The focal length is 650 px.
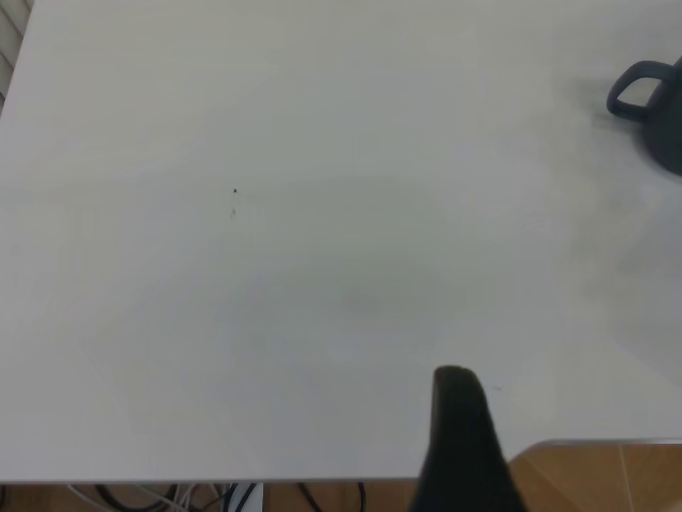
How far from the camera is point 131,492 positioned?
123.3 centimetres

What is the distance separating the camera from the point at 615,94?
54.2 centimetres

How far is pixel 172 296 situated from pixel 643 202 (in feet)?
1.270

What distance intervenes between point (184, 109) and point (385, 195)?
0.657ft

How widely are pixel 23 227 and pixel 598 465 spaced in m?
1.105

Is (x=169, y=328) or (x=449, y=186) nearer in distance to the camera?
(x=169, y=328)

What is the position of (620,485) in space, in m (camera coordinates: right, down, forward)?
(0.509, 0.416, 1.232)

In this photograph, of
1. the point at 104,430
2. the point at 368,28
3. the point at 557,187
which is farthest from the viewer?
the point at 368,28

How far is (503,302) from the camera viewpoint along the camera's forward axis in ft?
1.651

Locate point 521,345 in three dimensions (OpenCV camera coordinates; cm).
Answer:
(12.9, 6.1, 48.8)

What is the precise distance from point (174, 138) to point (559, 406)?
1.266 ft

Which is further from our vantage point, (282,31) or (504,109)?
(282,31)

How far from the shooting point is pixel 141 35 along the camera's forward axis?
628 millimetres

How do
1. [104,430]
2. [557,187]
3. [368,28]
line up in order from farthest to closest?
[368,28], [557,187], [104,430]

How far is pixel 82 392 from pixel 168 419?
0.069m

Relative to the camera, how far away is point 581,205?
53.9 cm

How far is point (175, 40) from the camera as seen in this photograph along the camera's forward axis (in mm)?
624

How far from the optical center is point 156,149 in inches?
22.50

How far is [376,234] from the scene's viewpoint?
1.744ft

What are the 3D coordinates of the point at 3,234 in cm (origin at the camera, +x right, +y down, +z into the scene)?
(-28.1, -2.4, 53.9)

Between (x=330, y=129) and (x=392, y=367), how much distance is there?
0.222 m

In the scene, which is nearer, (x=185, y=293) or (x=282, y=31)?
(x=185, y=293)

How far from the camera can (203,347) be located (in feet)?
1.620
